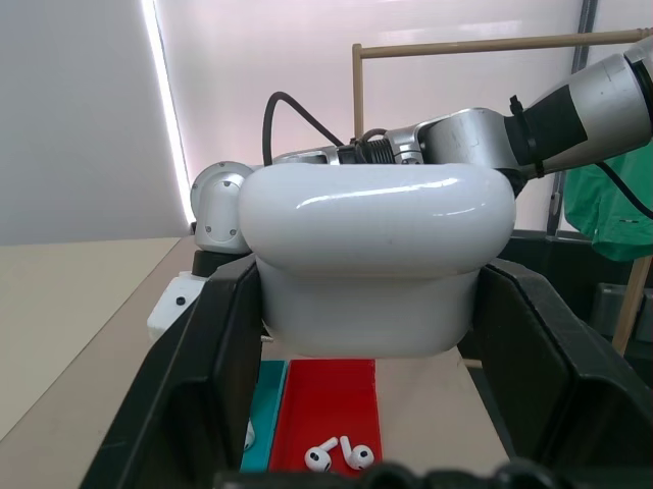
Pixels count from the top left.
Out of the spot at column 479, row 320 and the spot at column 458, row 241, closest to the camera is the spot at column 458, row 241.
